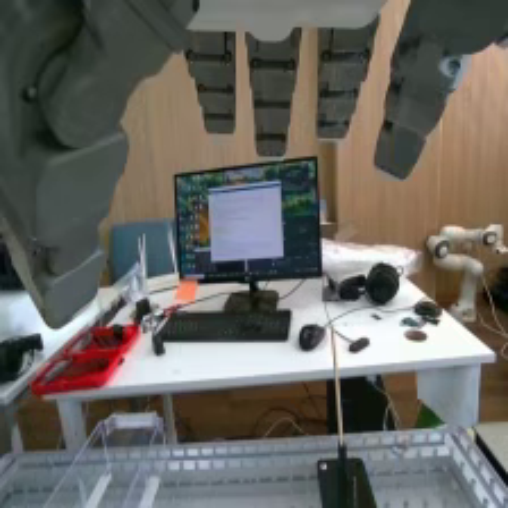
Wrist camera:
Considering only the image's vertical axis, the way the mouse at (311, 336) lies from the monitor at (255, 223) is down.
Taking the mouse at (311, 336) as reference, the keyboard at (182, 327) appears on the left side in the photo.
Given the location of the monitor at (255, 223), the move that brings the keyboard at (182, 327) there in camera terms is 246 millimeters to the right, 273 millimeters up and 85 millimeters forward.
